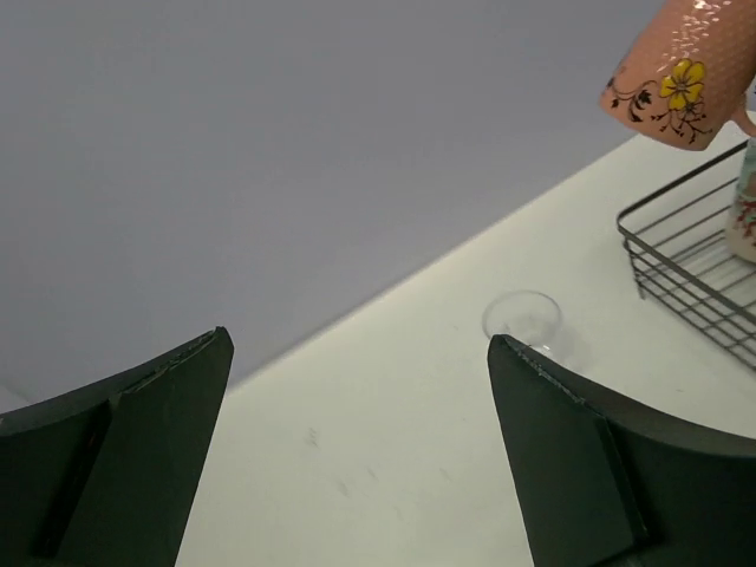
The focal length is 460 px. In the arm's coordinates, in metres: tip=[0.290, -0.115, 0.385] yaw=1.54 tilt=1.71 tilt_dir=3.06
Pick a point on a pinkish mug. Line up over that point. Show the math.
Pinkish mug: at (679, 71)
Where the gripper would land: below the picture
Error right in the picture ≈ 0.188 m
Error up in the picture ≈ 0.204 m
Picture right, in the arm's axes = (cos(yaw), sin(yaw)) = (cos(1.54), sin(1.54)) = (0.031, 1.000)
Picture up, in the arm's axes = (-sin(yaw), cos(yaw)) = (-1.000, 0.031)
Move = error right * picture right + error up * picture up = 0.188 * (0.031, 1.000) + 0.204 * (-1.000, 0.031) = (-0.198, 0.194) m
New position = tip + move = (0.290, -0.115) + (-0.198, 0.194) = (0.092, 0.079) m
Distance to move = sqrt((-0.198)^2 + 0.194^2) = 0.277 m
Lined up to begin with (within 0.02 m)? 0.277 >= 0.02, so no
